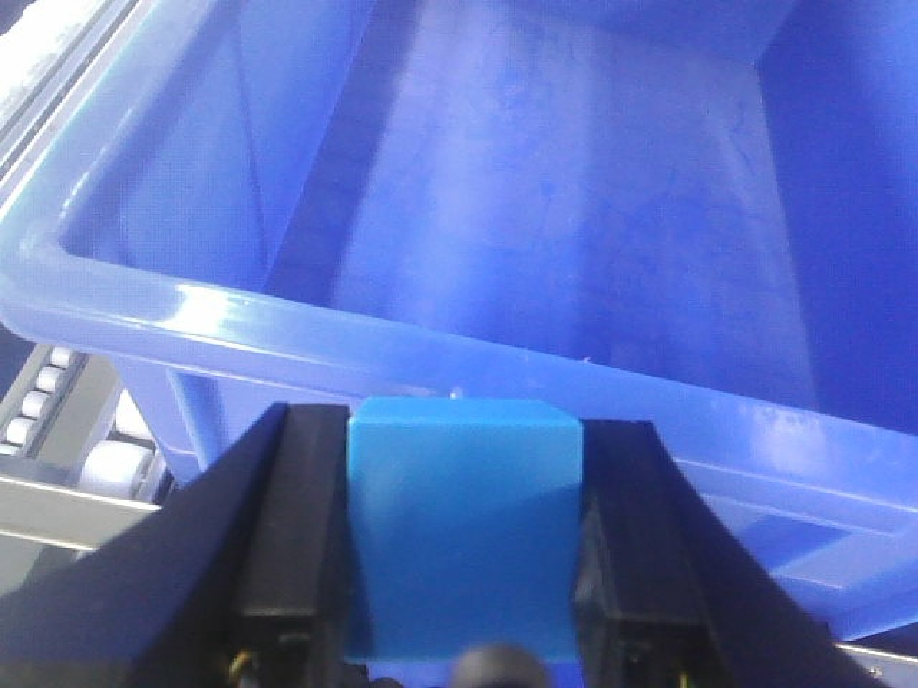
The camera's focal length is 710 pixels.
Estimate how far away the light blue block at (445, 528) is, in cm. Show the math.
Real span ≈ 3.2 cm
Opposite edges: (352, 528), (577, 528)
Span in the image = 577 - 352 = 225 px
Depth = focal length × real span / span in the image = 710 × 3.2 / 225 = 10.1 cm
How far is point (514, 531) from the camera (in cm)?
10.1
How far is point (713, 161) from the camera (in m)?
0.508
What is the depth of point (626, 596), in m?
0.078
